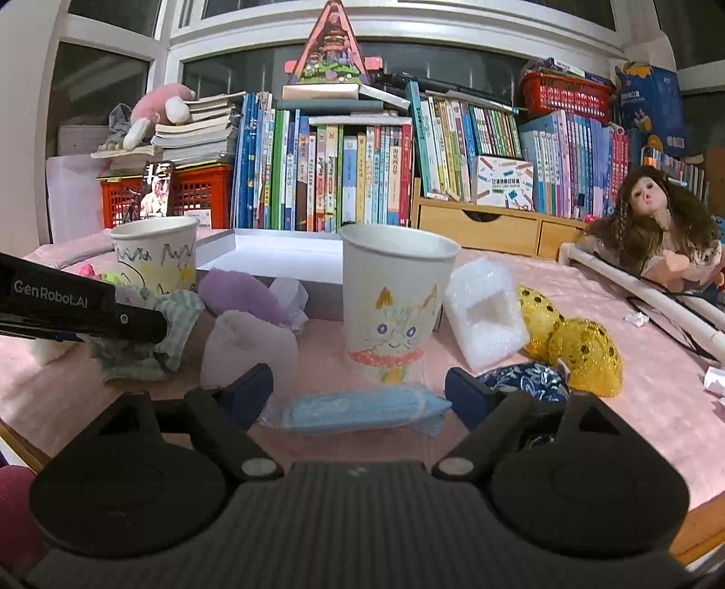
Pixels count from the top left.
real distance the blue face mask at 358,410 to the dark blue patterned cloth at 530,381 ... 10.2 cm
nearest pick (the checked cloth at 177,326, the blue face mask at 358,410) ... the blue face mask
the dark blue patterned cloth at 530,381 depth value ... 16.2 cm
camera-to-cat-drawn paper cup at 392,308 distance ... 18.4 cm
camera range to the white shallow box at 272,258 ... 45.6 cm
